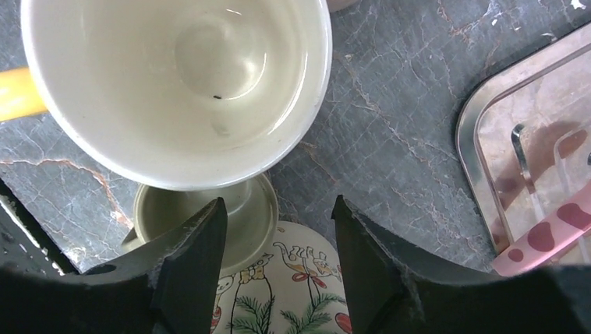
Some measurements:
range offset the point at x=571, y=96 behind the point at x=369, y=248: 5 inches.
the point at x=63, y=54/the point at x=236, y=75 farther from lens: The point at x=236, y=75.
range to the point at x=589, y=205: 8 inches.
straight-line distance the point at x=369, y=248 to the point at x=63, y=54: 4 inches.
